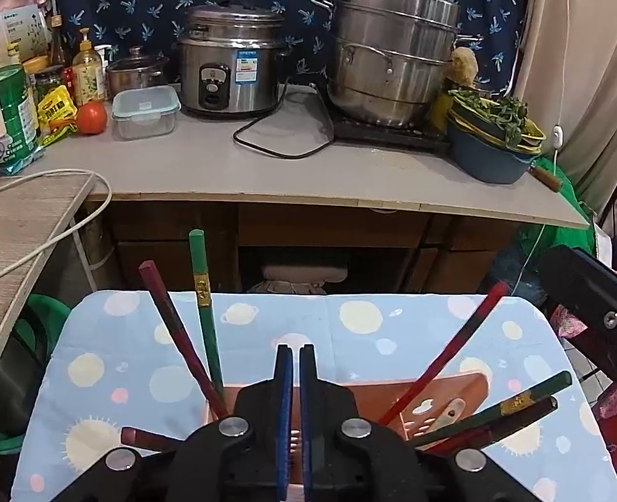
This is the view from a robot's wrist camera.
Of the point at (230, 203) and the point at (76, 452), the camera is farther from the point at (230, 203).
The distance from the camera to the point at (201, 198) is 22.4 in.
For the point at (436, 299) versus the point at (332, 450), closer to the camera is the point at (332, 450).
